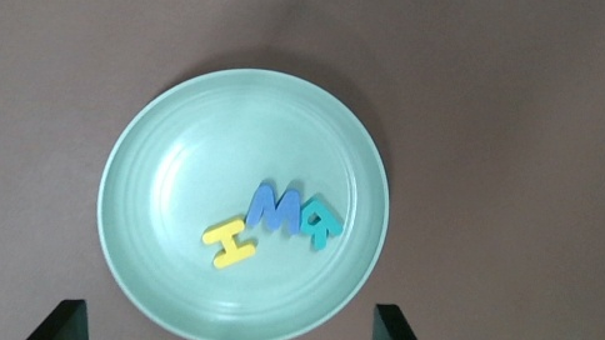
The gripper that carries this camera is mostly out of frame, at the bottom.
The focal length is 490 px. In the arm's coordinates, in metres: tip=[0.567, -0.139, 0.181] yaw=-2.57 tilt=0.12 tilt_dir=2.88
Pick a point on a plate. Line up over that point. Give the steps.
Plate: pixel (226, 134)
Going straight down, the gripper lands at: (227, 186)
Gap right in the picture ~ 0.001 m
Gap up in the picture ~ 0.039 m
Picture right, in the arm's axes = (cos(yaw), sin(yaw)) = (cos(-2.57), sin(-2.57)) = (-0.841, -0.541)
Picture up, in the arm's axes = (-sin(yaw), cos(yaw)) = (0.541, -0.841)
Move = gap right * picture right + gap up * picture up = 0.001 * (-0.841, -0.541) + 0.039 * (0.541, -0.841) = (0.020, -0.033) m
New position = tip + move = (0.567, -0.139) + (0.020, -0.033) = (0.587, -0.172) m
Distance to move = sqrt(0.020**2 + (-0.033)**2) = 0.039 m
Lined up before the move (within 0.02 m)? 0.039 >= 0.02, so no
